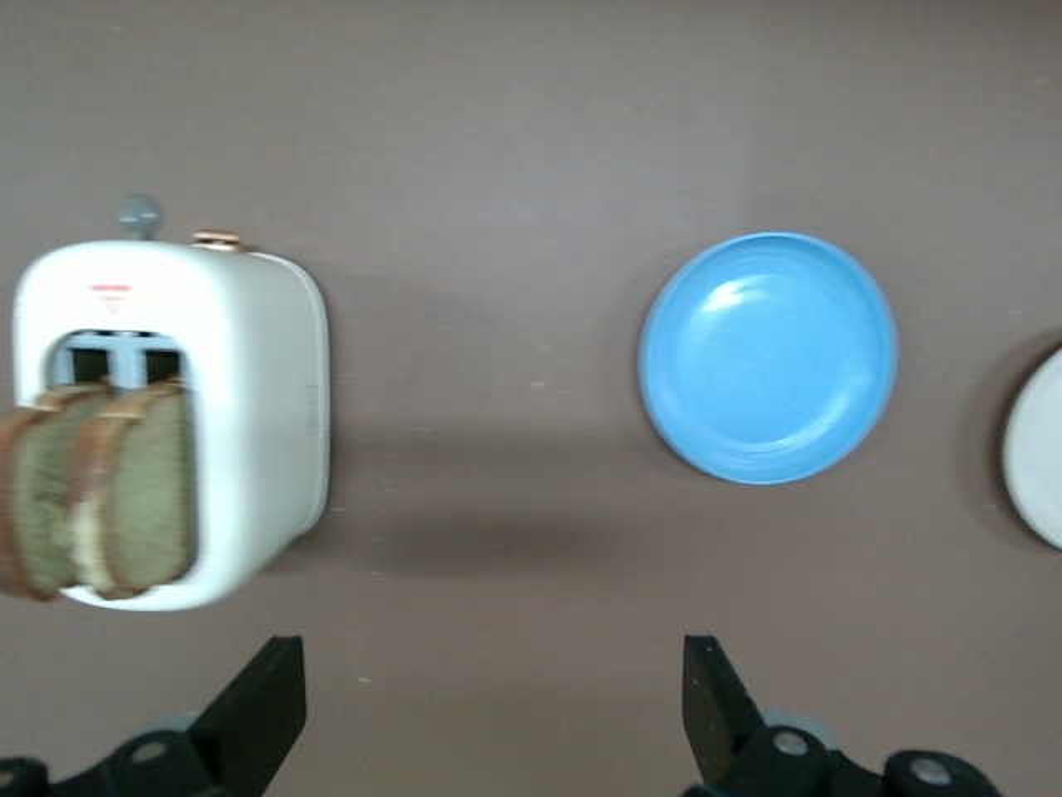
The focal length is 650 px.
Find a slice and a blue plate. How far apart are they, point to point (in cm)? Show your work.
Slice: at (35, 432), depth ~ 31.7 cm
Blue plate: at (769, 352), depth ~ 51.8 cm
Gap across the image ~ 44.1 cm
Depth gap = 51.8 - 31.7 = 20.1 cm
Distance = sqrt(gap across the image**2 + depth gap**2) = sqrt(44.1**2 + 20.1**2) = 48.5 cm
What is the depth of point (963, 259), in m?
0.515
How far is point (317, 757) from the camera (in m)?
0.578
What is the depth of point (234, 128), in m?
0.498
